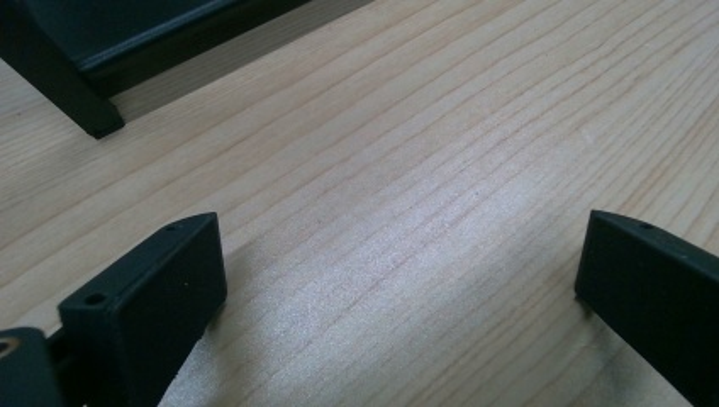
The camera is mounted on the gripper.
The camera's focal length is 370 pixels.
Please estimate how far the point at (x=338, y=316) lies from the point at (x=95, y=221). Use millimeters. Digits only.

96

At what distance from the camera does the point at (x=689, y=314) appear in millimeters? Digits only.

68

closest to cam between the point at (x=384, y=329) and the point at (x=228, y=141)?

point at (x=384, y=329)

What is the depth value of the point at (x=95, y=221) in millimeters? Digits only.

134

